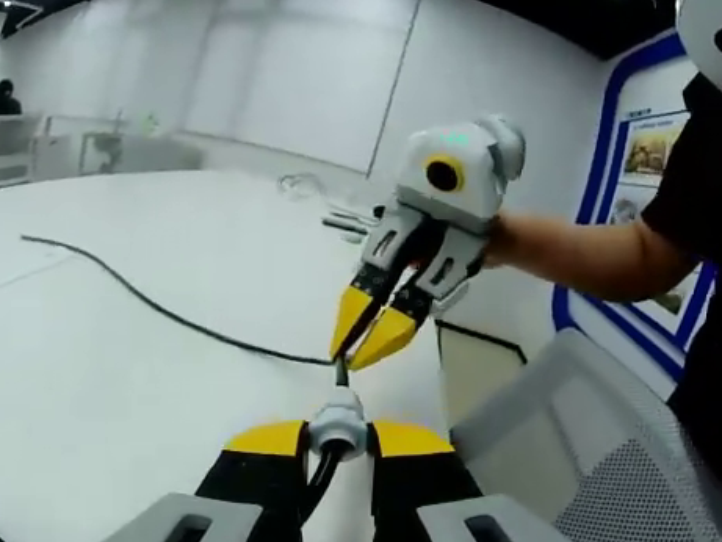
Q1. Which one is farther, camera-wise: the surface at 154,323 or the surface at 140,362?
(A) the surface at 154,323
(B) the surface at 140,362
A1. A

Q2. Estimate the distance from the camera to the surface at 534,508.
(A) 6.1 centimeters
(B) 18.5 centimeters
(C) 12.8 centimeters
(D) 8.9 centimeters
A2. B

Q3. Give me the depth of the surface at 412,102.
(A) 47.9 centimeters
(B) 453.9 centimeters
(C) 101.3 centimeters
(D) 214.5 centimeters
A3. D

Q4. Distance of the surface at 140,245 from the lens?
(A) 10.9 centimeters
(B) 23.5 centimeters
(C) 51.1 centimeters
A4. C

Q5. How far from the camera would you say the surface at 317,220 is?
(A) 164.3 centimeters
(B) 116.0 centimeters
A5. B

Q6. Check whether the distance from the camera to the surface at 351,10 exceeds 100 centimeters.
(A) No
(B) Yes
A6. B

